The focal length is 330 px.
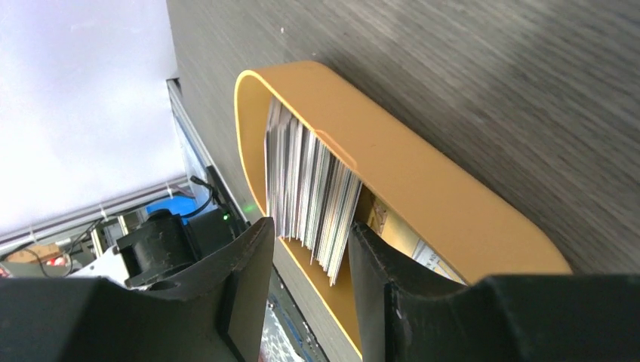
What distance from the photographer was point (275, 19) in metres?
0.205

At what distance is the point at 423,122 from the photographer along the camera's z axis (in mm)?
134

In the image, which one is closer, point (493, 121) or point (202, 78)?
point (493, 121)

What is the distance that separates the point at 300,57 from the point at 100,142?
0.586m

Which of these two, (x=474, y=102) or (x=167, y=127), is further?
(x=167, y=127)

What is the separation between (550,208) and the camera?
0.103m

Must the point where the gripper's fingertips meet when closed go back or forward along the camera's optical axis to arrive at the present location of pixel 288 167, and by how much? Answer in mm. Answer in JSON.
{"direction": "forward", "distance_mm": 19}

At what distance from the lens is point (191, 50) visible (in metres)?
0.397

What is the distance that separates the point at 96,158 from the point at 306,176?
64.7 centimetres

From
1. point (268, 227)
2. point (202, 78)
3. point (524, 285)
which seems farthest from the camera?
point (202, 78)

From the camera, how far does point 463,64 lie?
111 millimetres

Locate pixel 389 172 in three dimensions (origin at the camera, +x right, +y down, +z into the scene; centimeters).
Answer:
(2.5, -0.4, 11.1)

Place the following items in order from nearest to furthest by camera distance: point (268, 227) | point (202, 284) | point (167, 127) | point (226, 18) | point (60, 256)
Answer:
point (202, 284) → point (268, 227) → point (226, 18) → point (167, 127) → point (60, 256)

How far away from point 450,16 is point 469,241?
75 mm

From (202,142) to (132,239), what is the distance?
0.189 m

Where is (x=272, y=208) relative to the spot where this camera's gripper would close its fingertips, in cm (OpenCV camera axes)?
(-2.2, -0.5, 3.9)

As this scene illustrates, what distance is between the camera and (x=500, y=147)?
0.361 ft

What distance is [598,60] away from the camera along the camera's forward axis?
8.1 cm

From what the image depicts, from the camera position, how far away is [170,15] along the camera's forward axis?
1.394ft

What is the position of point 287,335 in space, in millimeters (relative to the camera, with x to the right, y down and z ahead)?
(-40, 214, 464)

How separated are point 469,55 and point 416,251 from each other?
0.083 m

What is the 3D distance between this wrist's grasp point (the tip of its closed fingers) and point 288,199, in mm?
31

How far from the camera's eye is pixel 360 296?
10.8 centimetres

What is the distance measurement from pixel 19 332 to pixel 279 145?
0.463ft

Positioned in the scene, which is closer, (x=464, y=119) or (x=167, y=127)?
(x=464, y=119)

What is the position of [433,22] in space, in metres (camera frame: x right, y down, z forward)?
(0.042, -0.058, 0.115)

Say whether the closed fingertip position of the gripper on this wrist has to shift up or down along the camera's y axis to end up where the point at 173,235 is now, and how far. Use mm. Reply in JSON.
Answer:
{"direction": "down", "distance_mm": 48}
